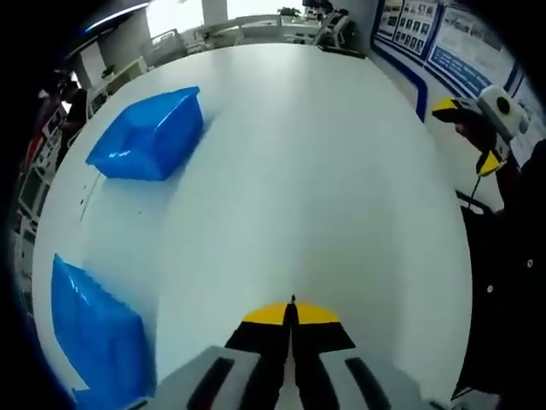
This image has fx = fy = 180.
* **viewer distance to the point at (235,113):** 20.7 cm
* **viewer distance to the point at (409,290):** 12.8 cm
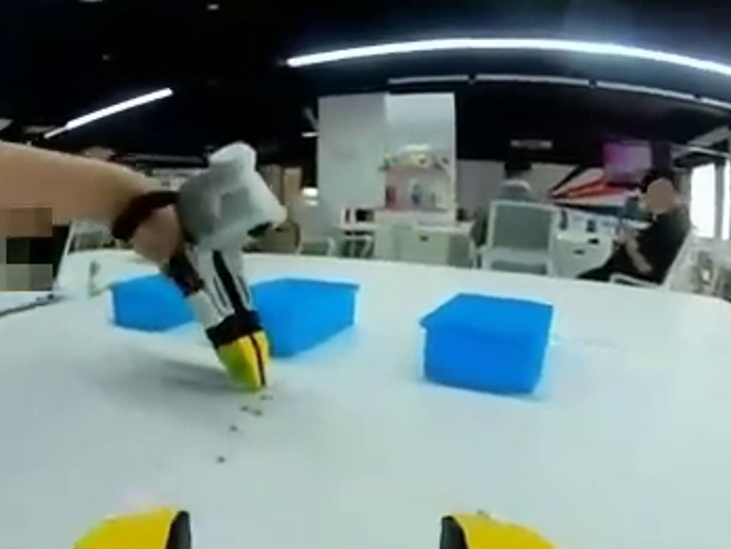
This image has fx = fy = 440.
* **viewer distance to the point at (285,367):** 43.1 cm
* **viewer distance to the point at (373,198):** 474.6 cm
